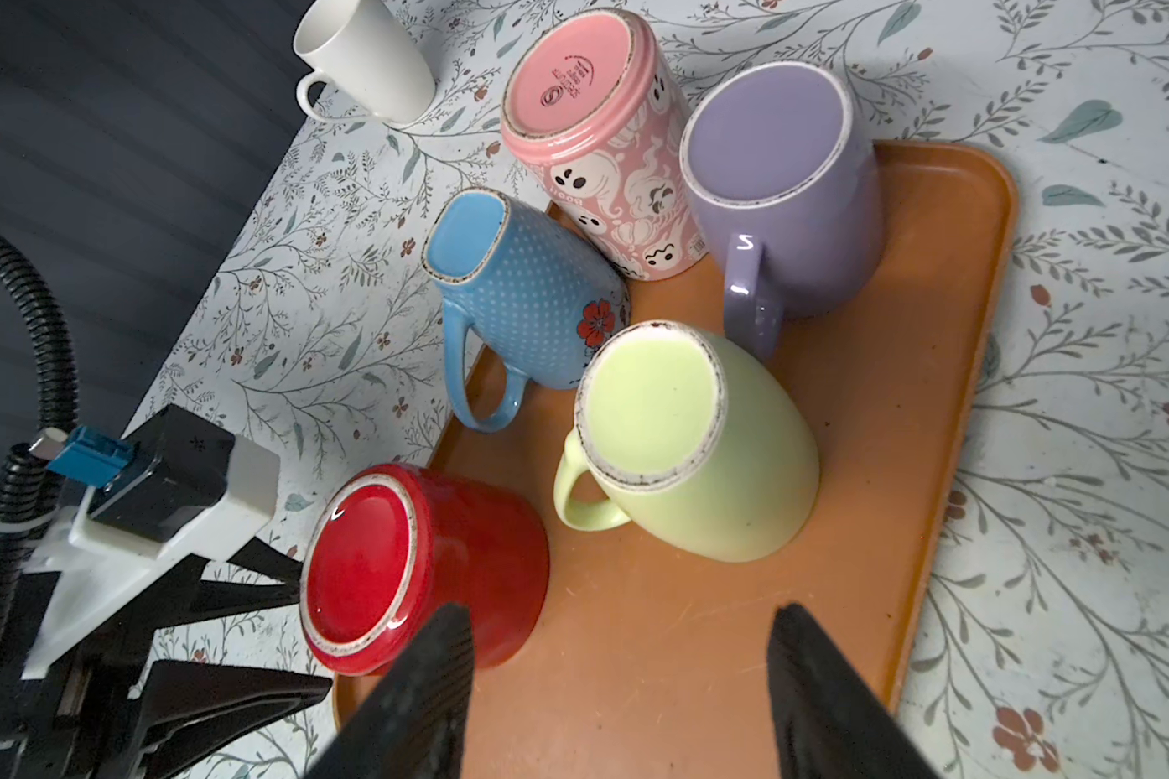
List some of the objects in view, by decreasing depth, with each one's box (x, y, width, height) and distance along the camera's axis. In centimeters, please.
- blue mug: [423, 188, 207, 244]; 28.2 cm
- pink mug: [501, 8, 206, 272]; 24.5 cm
- red mug: [299, 464, 250, 212]; 24.5 cm
- purple mug: [680, 61, 204, 299]; 22.9 cm
- light green mug: [553, 320, 266, 242]; 18.7 cm

